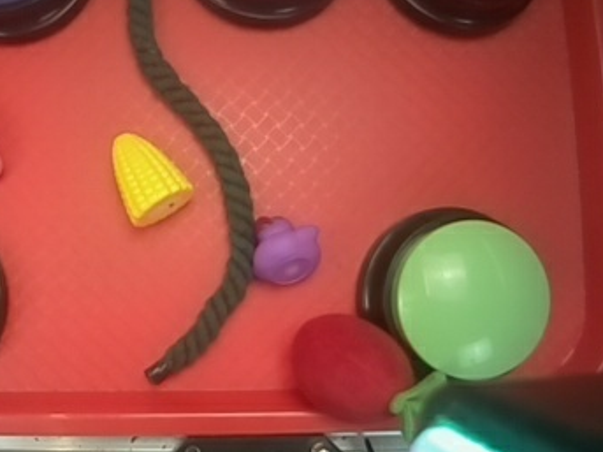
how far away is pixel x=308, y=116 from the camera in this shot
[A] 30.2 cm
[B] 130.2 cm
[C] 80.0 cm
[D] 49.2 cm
[A] 30.2 cm
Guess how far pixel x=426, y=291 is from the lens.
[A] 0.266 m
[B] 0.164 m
[A] 0.266 m
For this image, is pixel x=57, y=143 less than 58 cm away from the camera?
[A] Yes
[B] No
[A] Yes
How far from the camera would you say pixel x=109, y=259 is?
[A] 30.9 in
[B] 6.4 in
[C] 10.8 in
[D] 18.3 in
[C] 10.8 in
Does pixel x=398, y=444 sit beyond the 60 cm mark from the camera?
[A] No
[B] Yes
[A] No
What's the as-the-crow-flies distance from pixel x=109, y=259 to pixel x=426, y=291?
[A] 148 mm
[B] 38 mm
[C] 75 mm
[A] 148 mm
